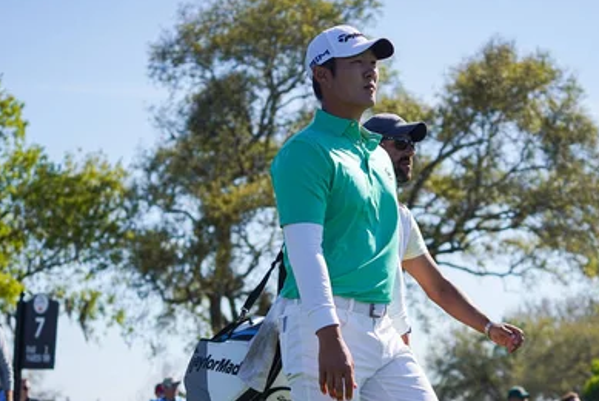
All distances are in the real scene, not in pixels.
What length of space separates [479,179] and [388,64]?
4469 millimetres

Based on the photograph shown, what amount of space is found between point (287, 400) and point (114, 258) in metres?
36.8

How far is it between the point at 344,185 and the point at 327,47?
2.03ft

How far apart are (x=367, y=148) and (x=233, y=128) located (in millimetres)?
35882

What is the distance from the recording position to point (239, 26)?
41.5 meters

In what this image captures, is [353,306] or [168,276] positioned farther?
[168,276]

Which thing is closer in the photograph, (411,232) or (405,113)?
(411,232)

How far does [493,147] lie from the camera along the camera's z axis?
40.9 meters

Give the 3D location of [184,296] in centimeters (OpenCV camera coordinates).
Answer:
(-337, 281, 4093)

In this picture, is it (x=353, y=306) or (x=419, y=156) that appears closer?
(x=353, y=306)

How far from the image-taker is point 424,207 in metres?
41.5

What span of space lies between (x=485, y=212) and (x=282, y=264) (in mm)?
36060

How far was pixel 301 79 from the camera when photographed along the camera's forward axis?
41652 millimetres

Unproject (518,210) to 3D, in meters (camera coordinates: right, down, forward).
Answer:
(6.43, 0.29, 40.92)

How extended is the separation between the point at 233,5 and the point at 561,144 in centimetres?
1058

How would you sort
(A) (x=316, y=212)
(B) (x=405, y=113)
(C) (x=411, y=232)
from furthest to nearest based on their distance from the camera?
(B) (x=405, y=113), (C) (x=411, y=232), (A) (x=316, y=212)

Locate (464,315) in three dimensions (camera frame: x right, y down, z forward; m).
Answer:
(0.76, 0.53, 6.37)

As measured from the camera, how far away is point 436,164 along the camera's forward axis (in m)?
40.9

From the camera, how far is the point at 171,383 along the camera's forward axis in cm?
2020

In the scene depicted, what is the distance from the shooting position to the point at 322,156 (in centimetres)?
543

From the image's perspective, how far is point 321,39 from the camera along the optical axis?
575 cm

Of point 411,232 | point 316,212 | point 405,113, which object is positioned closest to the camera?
point 316,212

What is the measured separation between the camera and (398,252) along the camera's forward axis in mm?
5782
